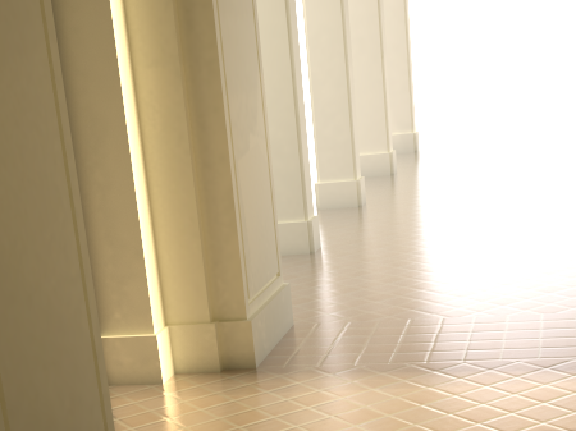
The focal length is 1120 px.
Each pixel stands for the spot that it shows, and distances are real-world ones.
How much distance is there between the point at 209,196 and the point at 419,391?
244 centimetres

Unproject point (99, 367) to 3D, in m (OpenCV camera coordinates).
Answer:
(-1.10, 0.88, 6.44)

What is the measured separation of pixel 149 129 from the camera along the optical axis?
370 inches

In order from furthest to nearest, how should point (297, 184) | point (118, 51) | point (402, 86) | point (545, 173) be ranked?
point (402, 86), point (545, 173), point (297, 184), point (118, 51)

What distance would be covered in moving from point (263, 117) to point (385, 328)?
225 cm

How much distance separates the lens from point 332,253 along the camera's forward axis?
14.6m

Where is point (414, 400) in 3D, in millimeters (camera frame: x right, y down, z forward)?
(938, 1372, 8296)

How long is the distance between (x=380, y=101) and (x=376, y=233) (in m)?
6.68

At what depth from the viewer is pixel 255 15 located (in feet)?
34.4

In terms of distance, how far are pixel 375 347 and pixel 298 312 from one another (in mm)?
1747

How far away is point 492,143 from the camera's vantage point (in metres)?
25.8

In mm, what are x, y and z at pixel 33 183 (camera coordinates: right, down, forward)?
(-1314, -165, 5828)

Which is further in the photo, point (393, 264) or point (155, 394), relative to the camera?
point (393, 264)

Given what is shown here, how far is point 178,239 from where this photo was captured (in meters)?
9.50

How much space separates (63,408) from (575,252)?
27.8ft

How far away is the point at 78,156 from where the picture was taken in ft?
30.4

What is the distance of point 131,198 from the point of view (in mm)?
9208

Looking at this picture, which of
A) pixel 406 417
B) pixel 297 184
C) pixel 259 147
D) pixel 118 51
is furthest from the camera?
pixel 297 184

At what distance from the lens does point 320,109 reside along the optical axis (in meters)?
18.4

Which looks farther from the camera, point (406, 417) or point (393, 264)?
point (393, 264)

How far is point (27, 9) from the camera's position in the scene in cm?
594

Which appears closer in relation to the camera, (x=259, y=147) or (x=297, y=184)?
(x=259, y=147)

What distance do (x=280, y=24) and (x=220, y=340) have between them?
5866 millimetres
